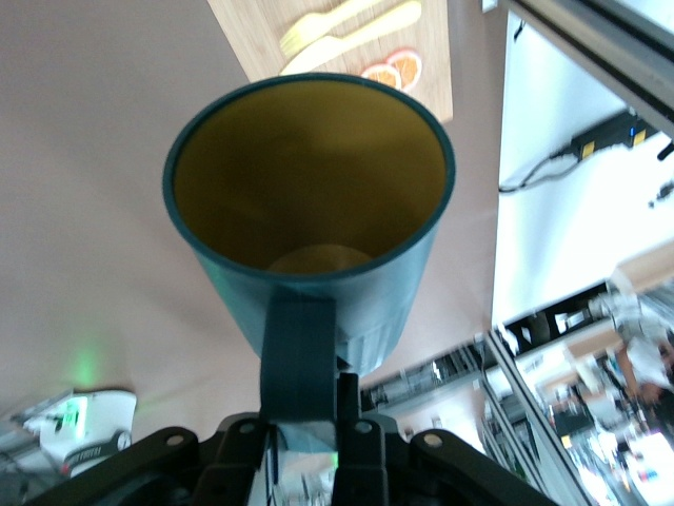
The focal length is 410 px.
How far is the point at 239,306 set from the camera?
120 mm

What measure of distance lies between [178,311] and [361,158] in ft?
2.35

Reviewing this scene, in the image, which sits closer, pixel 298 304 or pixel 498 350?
pixel 298 304

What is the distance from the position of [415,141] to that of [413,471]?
9.8 centimetres

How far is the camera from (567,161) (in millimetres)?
801

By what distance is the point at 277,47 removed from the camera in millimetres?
437

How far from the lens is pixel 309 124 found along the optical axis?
0.15 meters

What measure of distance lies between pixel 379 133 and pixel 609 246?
134.3 centimetres

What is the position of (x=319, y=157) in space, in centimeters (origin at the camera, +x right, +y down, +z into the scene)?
(-0.8, -3.9, 15.9)

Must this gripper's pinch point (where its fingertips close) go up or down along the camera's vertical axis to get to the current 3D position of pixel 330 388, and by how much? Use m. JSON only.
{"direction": "up", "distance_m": 0.030}

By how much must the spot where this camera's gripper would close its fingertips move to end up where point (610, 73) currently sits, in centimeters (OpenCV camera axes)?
(23.7, -21.7, 17.5)

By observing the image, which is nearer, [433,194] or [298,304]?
[298,304]

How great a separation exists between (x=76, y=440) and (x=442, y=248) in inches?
35.07

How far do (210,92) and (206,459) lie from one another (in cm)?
44.8

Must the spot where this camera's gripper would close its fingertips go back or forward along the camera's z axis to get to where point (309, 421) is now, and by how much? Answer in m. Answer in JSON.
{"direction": "back", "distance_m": 0.063}

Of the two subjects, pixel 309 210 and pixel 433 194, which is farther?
pixel 309 210

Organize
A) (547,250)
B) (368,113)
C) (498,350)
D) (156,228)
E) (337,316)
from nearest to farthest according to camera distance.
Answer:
(337,316), (368,113), (156,228), (547,250), (498,350)

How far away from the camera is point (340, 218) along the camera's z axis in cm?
18.4

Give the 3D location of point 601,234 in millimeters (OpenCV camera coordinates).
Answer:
(735, -65, 1139)

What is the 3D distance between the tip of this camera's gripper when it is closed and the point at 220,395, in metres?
1.10

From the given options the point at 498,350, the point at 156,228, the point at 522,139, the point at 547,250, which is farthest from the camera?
the point at 498,350

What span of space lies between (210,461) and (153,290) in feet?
2.18

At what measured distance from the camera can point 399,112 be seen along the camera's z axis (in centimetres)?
13.3

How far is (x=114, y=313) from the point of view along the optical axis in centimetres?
72.7

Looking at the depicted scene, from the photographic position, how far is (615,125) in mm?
743

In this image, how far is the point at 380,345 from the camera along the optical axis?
15.0 centimetres

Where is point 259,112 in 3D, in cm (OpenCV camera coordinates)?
(-2.8, -5.1, 14.2)
